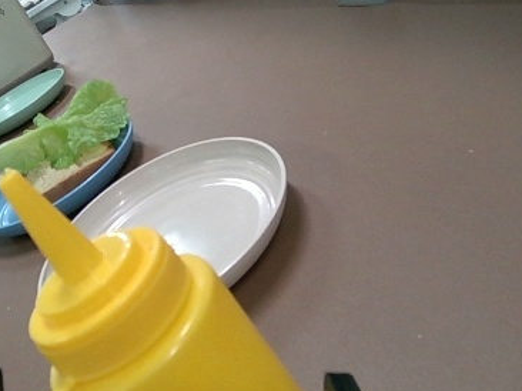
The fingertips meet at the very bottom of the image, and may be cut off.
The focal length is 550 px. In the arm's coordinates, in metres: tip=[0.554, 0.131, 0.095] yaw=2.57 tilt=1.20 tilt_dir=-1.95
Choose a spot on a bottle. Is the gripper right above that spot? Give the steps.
Bottle: pixel (173, 388)
Spot straight below the gripper: below the image
Error right in the image: about 0.020 m
Error up in the image: about -0.033 m (measured parallel to the ground, though from here the point appears above the landing spot)
Image right, in the arm's axes = (cos(yaw), sin(yaw)) = (cos(2.57), sin(2.57)) = (-0.841, 0.541)
Image up, in the arm's axes = (-sin(yaw), cos(yaw)) = (-0.541, -0.841)
Move = error right * image right + error up * image up = 0.020 * (-0.841, 0.541) + (-0.033) * (-0.541, -0.841) = (0.001, 0.039) m
Target = tip + move = (0.554, 0.131) + (0.001, 0.039) = (0.555, 0.170) m
Length of the move = sqrt(0.001^2 + 0.039^2) = 0.039 m
Lined up (within 0.02 m)? 0.039 >= 0.02, so no
